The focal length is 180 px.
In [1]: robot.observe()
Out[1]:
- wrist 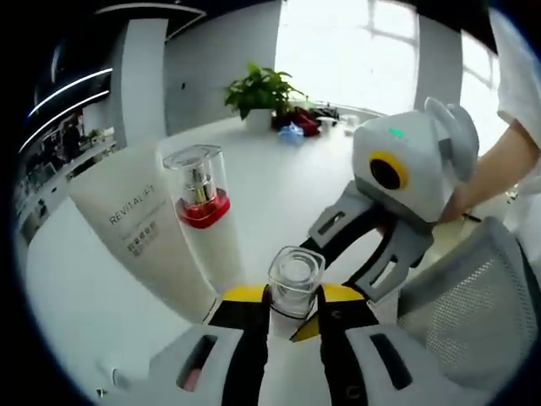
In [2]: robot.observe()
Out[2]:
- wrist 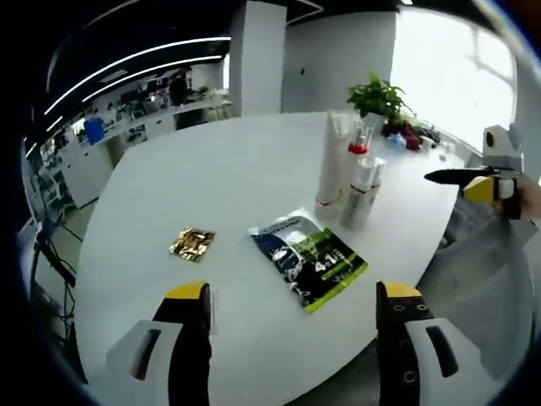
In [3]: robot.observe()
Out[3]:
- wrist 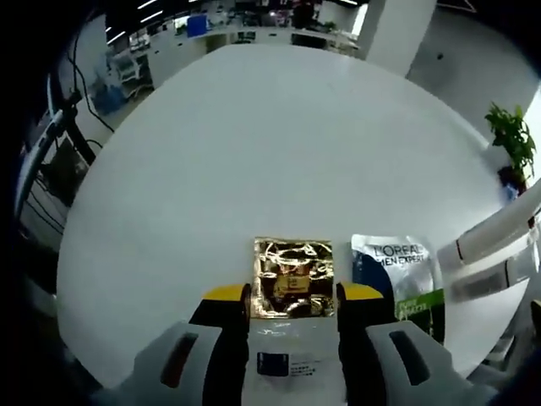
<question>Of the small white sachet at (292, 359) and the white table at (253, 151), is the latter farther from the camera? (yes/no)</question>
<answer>Yes.</answer>
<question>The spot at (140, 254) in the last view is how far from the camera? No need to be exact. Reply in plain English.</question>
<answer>I'd estimate 120 mm.</answer>
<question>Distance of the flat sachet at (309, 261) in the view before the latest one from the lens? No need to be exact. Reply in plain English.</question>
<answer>Looks like 245 mm.</answer>
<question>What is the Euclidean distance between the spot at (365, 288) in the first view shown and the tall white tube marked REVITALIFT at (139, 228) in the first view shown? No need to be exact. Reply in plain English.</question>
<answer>Best guess: 144 mm.</answer>
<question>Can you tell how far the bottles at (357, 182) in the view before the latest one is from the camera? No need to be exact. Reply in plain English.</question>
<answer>248 mm, roughly.</answer>
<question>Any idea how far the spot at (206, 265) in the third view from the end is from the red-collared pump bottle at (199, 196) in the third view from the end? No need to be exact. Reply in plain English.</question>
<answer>Estimated: 62 mm.</answer>
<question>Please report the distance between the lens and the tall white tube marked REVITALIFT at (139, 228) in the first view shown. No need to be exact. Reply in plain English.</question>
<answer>Its depth is about 69 mm.</answer>
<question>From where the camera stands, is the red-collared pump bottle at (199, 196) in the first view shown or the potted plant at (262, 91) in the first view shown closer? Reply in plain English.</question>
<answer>Closer: the red-collared pump bottle</answer>
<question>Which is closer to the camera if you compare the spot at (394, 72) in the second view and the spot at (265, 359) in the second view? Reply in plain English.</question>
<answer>The spot at (265, 359) in the second view is closer to the camera.</answer>
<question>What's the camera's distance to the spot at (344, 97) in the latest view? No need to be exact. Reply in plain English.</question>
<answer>Maybe 297 mm.</answer>
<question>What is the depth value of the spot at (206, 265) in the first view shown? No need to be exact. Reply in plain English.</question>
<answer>Maybe 137 mm.</answer>
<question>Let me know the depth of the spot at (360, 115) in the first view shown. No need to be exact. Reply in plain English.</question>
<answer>1748 mm from the camera.</answer>
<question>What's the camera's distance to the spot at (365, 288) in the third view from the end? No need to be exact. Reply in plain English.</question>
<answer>Somewhere near 108 mm.</answer>
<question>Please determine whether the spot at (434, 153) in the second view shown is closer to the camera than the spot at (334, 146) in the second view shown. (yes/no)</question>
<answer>No.</answer>
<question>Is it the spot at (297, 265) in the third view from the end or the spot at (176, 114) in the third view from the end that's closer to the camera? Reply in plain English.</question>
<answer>The spot at (297, 265) in the third view from the end, I think.</answer>
